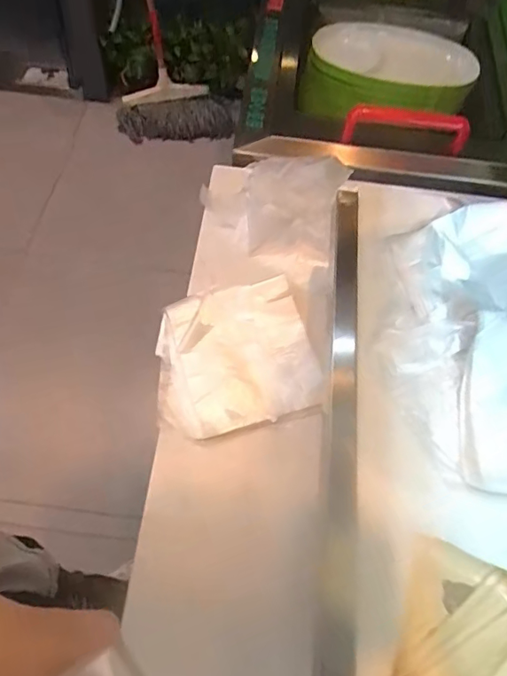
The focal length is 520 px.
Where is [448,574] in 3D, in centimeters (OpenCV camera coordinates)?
(18.5, 22.4, 49.6)

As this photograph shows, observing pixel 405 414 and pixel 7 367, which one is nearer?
pixel 405 414

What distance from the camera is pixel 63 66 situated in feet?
6.514

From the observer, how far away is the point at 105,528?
1.311m

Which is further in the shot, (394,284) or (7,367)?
(7,367)

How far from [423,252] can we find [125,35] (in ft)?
5.198

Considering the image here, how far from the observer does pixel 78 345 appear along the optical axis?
1.738 metres

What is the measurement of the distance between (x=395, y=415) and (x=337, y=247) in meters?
0.266

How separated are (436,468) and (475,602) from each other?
0.412 feet

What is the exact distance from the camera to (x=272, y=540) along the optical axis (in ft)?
2.086

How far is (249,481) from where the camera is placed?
65.8 centimetres

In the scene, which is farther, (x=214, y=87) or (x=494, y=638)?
(x=214, y=87)

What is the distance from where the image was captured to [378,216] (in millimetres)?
711

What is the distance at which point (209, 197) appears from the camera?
0.839 meters

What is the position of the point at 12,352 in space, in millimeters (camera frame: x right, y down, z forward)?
(-785, 48, 1705)

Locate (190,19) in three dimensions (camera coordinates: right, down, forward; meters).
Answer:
(-0.214, -1.074, 1.763)

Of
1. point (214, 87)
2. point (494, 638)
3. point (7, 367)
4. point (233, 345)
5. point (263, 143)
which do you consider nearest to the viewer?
point (494, 638)

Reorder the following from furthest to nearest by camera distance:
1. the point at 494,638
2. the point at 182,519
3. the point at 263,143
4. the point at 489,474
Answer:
the point at 263,143 > the point at 182,519 > the point at 489,474 > the point at 494,638

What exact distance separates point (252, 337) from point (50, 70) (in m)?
1.783

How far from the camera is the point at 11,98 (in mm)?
1945

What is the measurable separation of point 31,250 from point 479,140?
4.445 ft

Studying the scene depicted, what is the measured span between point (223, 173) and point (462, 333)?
477mm

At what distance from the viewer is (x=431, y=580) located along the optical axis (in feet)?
1.626
